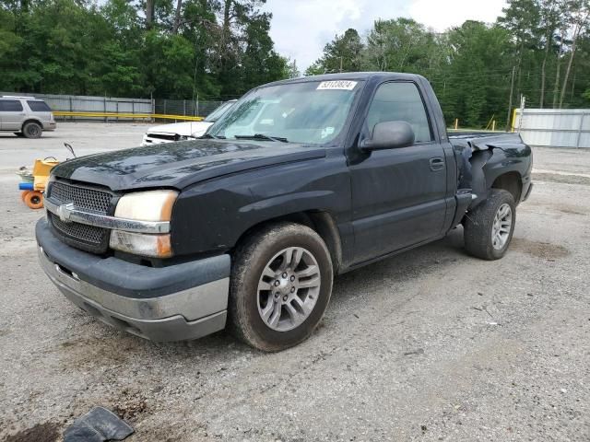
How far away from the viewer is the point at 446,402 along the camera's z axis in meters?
2.71

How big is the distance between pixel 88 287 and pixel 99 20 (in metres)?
51.0

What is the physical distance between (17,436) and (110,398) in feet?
1.51

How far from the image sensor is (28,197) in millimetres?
7668

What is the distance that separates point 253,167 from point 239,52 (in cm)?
5617

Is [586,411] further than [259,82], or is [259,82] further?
[259,82]

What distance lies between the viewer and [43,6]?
42.5m

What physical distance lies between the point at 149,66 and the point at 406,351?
51119 mm

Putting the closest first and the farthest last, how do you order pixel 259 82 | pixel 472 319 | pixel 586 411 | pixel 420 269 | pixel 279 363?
pixel 586 411 → pixel 279 363 → pixel 472 319 → pixel 420 269 → pixel 259 82

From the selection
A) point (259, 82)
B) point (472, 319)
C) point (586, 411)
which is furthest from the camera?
point (259, 82)

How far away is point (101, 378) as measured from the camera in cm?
293

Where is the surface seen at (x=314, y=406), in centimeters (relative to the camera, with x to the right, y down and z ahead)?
(11, 100, 267)

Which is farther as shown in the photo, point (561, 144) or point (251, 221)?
point (561, 144)

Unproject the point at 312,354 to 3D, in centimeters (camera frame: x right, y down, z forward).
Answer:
(11, 87, 322)

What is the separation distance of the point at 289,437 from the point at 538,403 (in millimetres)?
1389

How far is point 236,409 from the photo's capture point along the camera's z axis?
8.66 feet

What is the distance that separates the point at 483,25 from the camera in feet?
253

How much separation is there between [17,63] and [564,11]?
63392mm

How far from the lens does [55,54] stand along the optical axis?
141 feet

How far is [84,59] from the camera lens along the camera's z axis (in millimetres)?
45250

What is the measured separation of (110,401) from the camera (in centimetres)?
270

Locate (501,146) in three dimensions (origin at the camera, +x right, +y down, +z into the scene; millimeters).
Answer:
(2261, -814, 5453)

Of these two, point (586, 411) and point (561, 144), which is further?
point (561, 144)
